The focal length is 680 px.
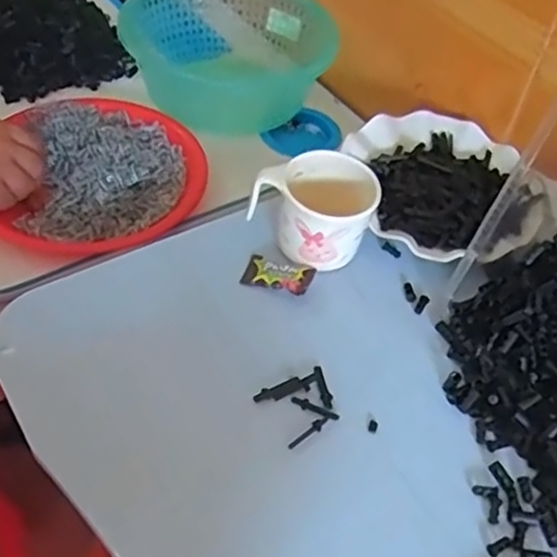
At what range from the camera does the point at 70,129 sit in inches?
28.44

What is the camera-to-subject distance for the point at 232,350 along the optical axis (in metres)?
0.49

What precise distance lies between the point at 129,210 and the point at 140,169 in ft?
0.18

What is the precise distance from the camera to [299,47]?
33.06 inches

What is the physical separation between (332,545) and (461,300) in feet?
0.71

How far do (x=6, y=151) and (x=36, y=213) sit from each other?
69mm

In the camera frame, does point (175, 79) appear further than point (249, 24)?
No

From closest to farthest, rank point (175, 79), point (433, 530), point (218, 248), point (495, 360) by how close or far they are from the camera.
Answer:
point (433, 530) < point (495, 360) < point (218, 248) < point (175, 79)

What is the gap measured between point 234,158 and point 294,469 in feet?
1.27

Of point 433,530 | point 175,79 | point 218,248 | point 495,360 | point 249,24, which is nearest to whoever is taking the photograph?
point 433,530

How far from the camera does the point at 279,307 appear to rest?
528mm

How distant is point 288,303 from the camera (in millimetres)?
530

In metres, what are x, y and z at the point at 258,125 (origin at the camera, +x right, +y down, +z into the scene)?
(-0.023, -0.176, 0.784)

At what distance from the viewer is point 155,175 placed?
0.70 m

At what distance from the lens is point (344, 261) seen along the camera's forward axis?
0.55 metres

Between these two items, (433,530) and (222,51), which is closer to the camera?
(433,530)

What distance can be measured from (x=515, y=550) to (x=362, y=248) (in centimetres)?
25.7

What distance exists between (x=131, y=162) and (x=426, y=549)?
45.9 cm

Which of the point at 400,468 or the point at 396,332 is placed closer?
the point at 400,468

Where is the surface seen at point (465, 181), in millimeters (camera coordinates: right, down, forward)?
(170, -88, 615)

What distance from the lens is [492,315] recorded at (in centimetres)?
51.5

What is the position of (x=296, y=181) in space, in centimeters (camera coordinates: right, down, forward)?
(1.4, -7.8, 54.5)

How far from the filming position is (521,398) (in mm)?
484
